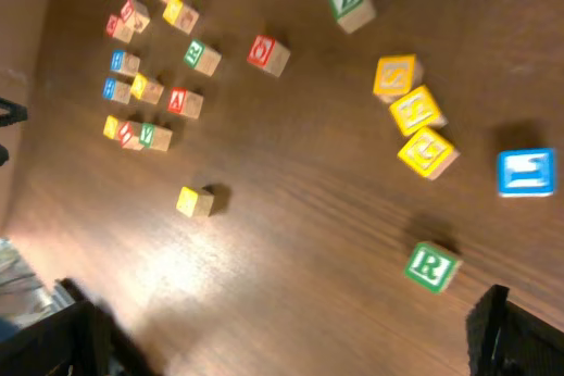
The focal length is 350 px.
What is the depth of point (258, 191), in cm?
41.4
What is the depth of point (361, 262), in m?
0.336
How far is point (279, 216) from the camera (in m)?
0.394
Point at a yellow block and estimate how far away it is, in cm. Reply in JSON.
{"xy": [416, 113], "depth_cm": 28.5}
